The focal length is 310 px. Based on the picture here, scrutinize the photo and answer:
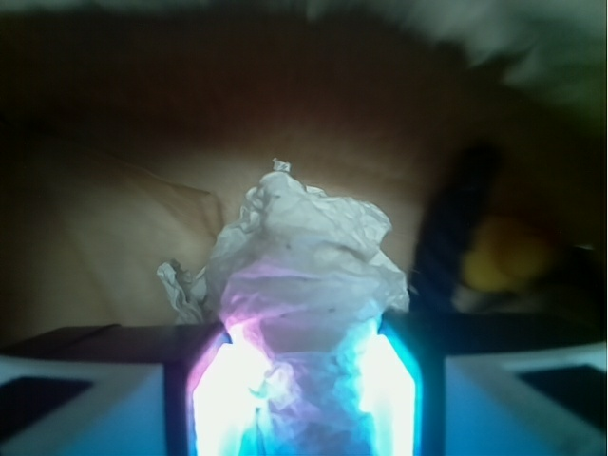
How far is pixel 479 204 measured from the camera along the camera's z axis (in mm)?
141

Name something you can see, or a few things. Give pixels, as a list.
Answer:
- white paper (306,248)

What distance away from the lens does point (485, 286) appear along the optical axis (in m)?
0.141

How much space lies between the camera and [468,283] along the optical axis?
0.143m

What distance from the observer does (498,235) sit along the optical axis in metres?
0.140

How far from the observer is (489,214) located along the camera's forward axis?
0.141 m

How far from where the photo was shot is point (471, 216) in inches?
5.58

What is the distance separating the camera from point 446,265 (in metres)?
0.146

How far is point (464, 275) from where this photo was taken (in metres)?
0.144
